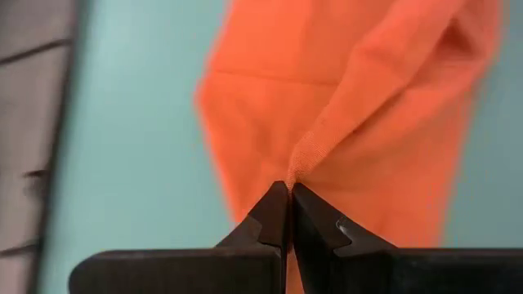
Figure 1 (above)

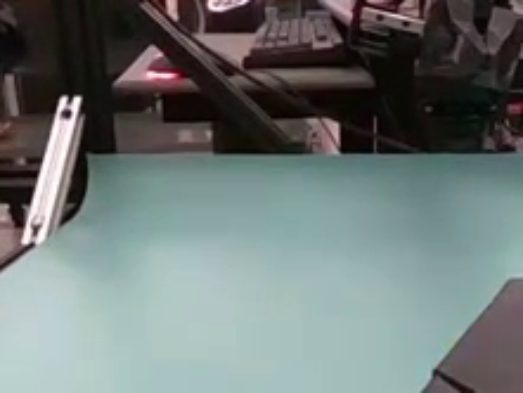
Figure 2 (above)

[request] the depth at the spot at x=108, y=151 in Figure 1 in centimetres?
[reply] 34.5
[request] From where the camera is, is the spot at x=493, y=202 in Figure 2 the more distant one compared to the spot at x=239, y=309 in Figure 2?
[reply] yes
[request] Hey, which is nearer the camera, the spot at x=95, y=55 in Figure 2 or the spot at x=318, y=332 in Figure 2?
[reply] spot at x=318, y=332 in Figure 2
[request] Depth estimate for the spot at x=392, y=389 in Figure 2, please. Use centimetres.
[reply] 40.5
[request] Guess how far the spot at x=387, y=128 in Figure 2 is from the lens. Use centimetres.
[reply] 79.7
